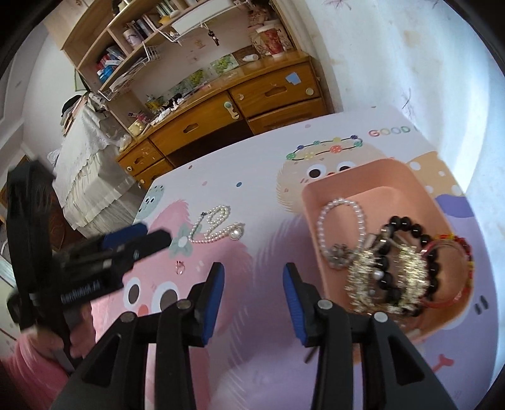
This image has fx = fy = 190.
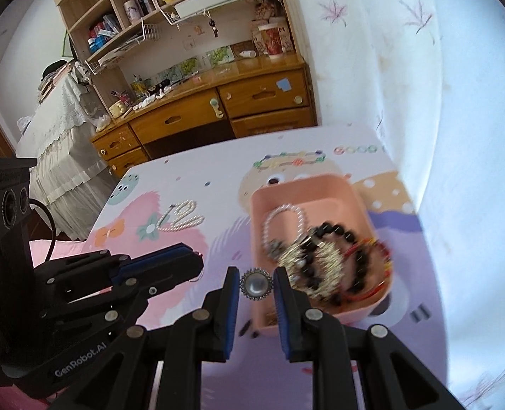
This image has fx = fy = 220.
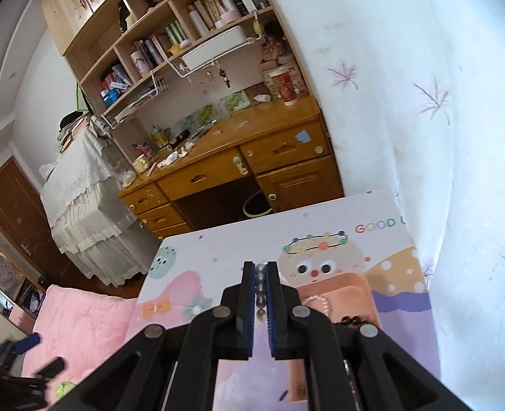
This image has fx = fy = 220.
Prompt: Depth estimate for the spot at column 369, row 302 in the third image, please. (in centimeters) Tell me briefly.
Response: Close to 25.8 centimeters.

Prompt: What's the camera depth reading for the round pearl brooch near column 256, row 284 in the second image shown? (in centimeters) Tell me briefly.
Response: Approximately 12.2 centimeters.

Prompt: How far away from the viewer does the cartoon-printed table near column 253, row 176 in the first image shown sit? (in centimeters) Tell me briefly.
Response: 32.1 centimeters, roughly.

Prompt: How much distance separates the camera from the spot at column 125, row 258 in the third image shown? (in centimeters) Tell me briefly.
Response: About 150.4 centimeters from the camera.

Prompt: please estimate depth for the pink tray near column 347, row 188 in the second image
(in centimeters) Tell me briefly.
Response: About 25.3 centimeters.

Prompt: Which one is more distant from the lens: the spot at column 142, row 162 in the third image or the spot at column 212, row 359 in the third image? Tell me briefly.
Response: It would be the spot at column 142, row 162 in the third image.

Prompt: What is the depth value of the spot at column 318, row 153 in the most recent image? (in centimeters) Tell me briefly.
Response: Approximately 82.3 centimeters.

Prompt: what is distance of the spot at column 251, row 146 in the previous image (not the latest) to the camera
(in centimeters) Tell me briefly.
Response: Looks like 44.8 centimeters.

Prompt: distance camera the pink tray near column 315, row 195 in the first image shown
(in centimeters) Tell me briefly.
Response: Depth: 20.6 centimeters.

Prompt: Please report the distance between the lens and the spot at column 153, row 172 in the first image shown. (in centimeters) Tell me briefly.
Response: That's 103.5 centimeters.

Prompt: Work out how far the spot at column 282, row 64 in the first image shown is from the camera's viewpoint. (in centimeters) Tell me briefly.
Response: 53.4 centimeters, roughly.

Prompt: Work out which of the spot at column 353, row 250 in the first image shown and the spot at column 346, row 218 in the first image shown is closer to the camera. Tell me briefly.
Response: The spot at column 353, row 250 in the first image shown, I think.

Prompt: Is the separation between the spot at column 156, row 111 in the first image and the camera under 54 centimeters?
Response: No.

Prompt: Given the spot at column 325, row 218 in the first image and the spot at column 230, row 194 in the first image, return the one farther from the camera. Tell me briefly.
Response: Looks like the spot at column 230, row 194 in the first image.

